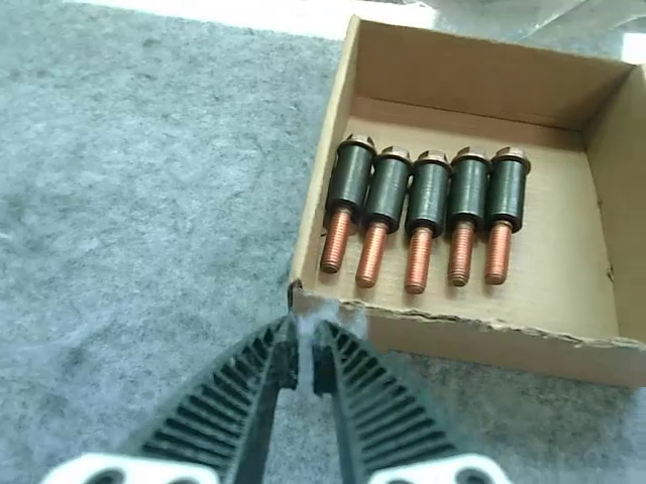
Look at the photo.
Estimate, in the real 3D scene, the distance from the box seen at <474, 81> to the spot at <6, 37>. A rough figure will do. Reply in plain English. Roughly 11 inches.
Estimate, in the real 3D scene, the distance from the spot at <147, 323> to the spot at <582, 207>. A rough figure will do. Reply in plain English. Roughly 9 inches.
Estimate, in the real 3D scene, the distance from the spot at <108, 222> to the spot at <609, 293>. A rough figure will do. Reply in plain English. Roughly 9 inches.
Estimate, in the real 3D scene, the distance from the spot at <236, 310> to the spot at <325, 72>. A rough figure will do. Reply in plain English. Roughly 6 inches.
Which is farther from the spot the photo was taken from, the spot at <236, 310> or the box seen at <474, 81>? Reply in plain English. The box seen at <474, 81> is farther.
Could you estimate how far the spot at <609, 293> is from the camera? A rough figure will do. Reply in plain English. The depth is 8 inches.
What is the distance between the camera and the spot at <325, 72>? A rough figure will do. Reply in plain English. Approximately 11 inches.
Less than 5 inches between the lens and the spot at <6, 37>? (yes/no) No
